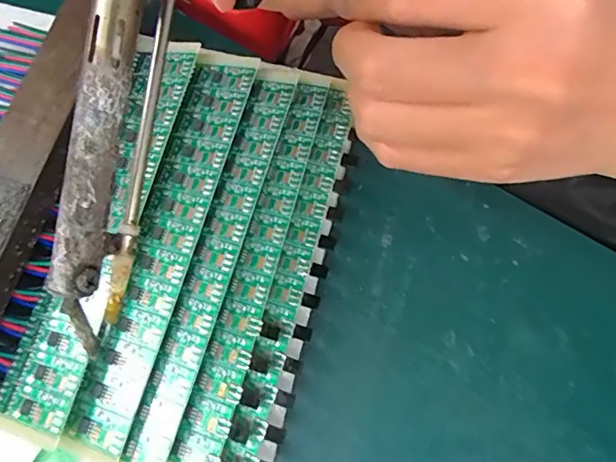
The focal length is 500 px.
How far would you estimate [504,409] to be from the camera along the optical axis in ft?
0.672

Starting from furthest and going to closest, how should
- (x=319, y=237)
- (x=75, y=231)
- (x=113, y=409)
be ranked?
(x=319, y=237) > (x=113, y=409) > (x=75, y=231)

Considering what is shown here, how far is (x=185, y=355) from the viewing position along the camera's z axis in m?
0.184

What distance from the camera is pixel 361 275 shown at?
8.41 inches

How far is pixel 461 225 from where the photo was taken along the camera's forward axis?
0.720 feet

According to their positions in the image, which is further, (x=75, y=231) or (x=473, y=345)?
(x=473, y=345)

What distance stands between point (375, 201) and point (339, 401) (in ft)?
0.273

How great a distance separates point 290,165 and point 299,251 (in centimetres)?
3.6

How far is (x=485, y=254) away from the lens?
21.7 centimetres

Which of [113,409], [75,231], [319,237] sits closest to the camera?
[75,231]

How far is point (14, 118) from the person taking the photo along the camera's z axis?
0.193 meters

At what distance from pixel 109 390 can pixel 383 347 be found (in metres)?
0.106

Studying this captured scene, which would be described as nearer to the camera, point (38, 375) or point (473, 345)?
point (38, 375)

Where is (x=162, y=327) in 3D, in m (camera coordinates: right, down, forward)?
(-0.054, 0.035, 0.184)

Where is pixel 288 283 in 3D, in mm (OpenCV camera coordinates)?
(-8, 20, 199)

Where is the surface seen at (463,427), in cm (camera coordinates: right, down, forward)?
(5.9, 7.5, 20.4)

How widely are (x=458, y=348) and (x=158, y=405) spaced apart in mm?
118

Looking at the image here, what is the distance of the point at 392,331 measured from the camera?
0.686 feet

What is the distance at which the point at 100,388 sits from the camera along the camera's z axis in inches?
7.16

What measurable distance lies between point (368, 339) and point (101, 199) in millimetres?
122

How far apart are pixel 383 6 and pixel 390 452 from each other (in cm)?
16.1

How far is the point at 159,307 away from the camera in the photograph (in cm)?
18.6

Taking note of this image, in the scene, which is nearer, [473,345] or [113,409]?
[113,409]
